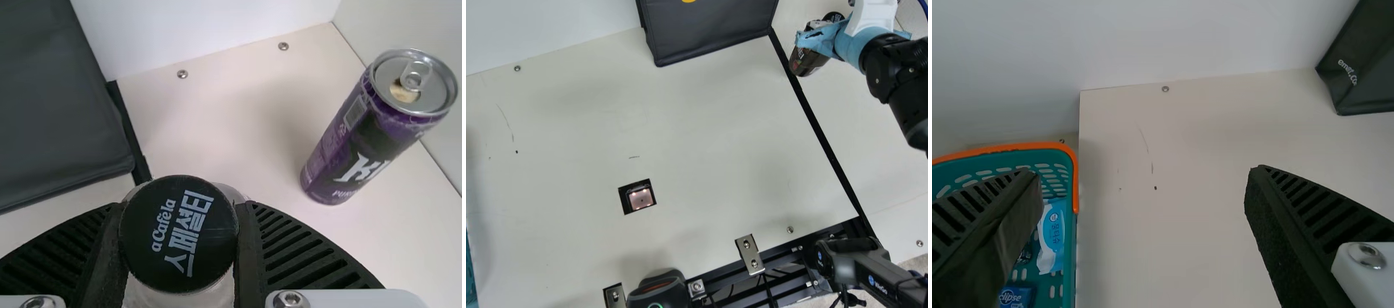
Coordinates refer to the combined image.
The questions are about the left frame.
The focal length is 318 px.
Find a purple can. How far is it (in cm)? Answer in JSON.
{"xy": [365, 138], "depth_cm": 22.2}
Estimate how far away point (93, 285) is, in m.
0.077
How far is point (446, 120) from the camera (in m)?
0.331
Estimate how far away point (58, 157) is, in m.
0.289
